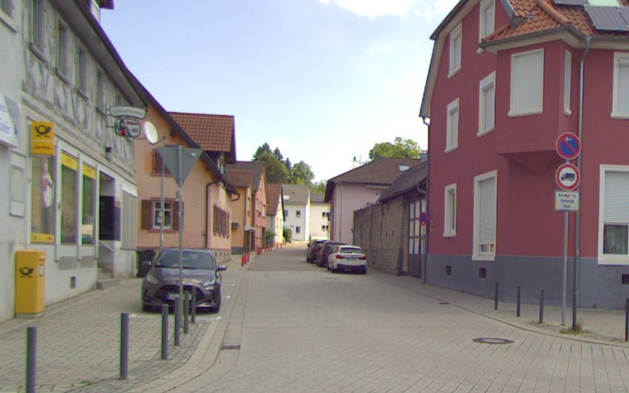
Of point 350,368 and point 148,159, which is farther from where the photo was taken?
point 148,159

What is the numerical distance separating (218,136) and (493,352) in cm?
3236

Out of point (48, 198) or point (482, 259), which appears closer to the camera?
point (48, 198)

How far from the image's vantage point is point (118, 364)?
7815mm

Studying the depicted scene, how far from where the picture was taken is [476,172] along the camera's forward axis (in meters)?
21.8

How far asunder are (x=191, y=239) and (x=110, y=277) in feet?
42.3

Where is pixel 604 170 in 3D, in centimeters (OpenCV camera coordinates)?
(857, -78, 1793)

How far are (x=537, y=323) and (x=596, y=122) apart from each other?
7.27 meters

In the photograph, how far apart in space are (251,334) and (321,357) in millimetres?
2848

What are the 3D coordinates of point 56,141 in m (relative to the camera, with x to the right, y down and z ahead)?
(-6.09, -1.20, 16.91)

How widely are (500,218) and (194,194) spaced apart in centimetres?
2028

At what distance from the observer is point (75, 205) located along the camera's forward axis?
61.4 feet

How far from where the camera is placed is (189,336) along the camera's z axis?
1112 cm

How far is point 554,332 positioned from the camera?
1216cm

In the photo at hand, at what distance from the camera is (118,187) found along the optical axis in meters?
24.9

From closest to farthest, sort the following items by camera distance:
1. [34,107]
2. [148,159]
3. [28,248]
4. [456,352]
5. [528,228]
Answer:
1. [456,352]
2. [28,248]
3. [34,107]
4. [528,228]
5. [148,159]

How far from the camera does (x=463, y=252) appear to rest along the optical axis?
22604 mm

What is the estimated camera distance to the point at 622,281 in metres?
17.4

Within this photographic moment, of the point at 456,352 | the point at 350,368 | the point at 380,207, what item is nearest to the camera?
the point at 350,368

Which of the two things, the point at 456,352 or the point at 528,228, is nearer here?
the point at 456,352

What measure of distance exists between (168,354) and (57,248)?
29.4ft

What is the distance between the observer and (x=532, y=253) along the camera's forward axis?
18.4 m

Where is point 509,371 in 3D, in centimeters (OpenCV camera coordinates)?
(253, 219, 792)
